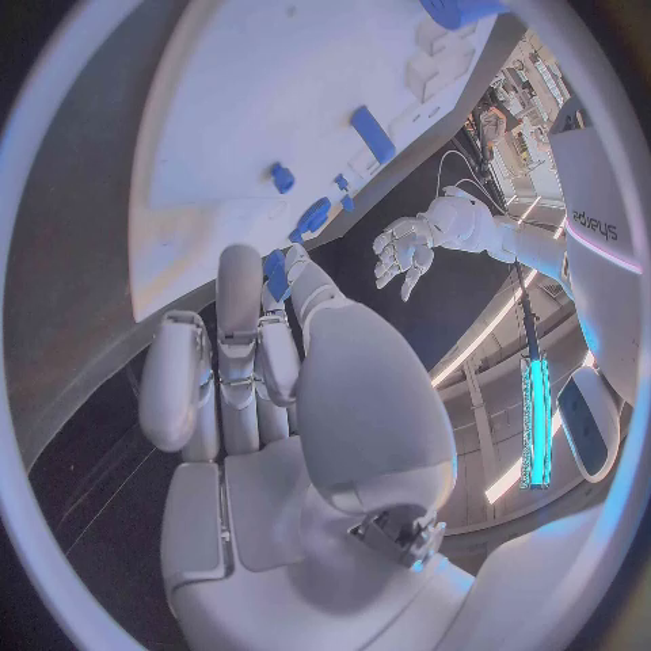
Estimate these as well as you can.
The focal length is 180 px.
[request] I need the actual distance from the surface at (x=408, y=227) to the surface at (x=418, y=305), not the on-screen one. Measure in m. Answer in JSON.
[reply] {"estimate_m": 1.121}
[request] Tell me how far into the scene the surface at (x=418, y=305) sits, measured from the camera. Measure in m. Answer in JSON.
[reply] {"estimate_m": 1.267}
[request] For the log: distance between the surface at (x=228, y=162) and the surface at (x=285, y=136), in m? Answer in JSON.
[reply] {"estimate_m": 0.035}
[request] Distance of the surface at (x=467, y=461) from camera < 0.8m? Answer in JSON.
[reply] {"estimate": false}
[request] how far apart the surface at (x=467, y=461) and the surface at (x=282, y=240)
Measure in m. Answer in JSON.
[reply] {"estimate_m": 3.071}
